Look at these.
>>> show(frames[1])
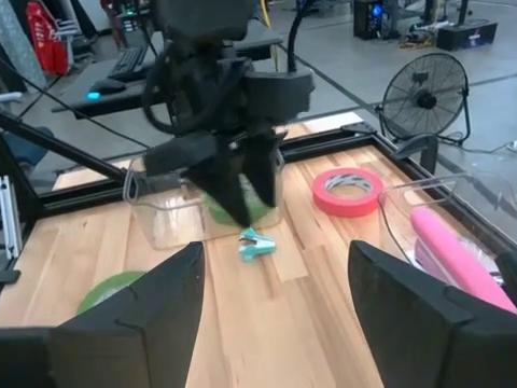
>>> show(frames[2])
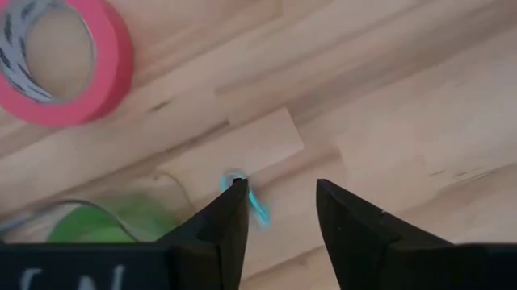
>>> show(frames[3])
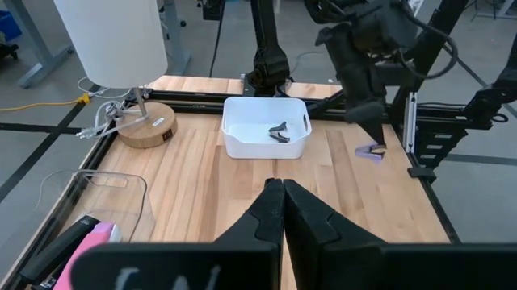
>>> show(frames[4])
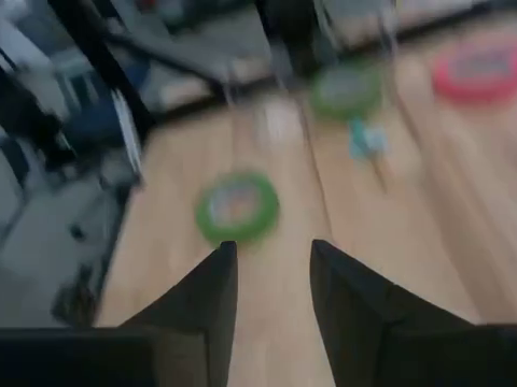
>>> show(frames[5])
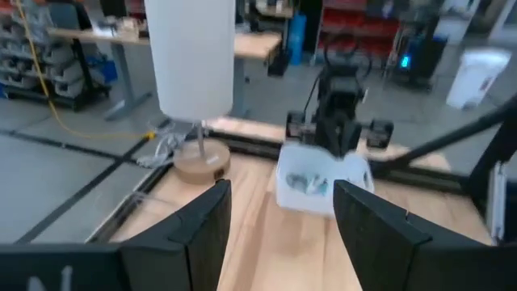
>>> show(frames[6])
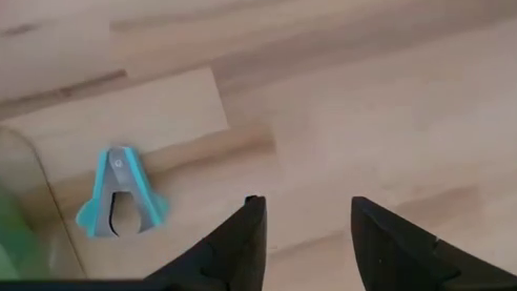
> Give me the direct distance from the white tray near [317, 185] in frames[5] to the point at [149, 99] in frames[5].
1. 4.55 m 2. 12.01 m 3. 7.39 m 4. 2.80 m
4
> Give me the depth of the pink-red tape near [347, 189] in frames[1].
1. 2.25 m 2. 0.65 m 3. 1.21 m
2
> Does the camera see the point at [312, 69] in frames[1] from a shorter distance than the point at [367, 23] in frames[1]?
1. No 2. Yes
2
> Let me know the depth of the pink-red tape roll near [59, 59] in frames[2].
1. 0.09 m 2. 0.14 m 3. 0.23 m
3
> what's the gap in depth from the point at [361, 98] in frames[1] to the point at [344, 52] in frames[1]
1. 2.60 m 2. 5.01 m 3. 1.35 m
3
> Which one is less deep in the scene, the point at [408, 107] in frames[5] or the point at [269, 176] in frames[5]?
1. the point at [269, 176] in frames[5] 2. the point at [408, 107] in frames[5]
1
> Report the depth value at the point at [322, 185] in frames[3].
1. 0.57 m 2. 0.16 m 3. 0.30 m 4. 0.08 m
1
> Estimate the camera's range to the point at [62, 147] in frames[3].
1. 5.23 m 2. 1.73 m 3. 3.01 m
2
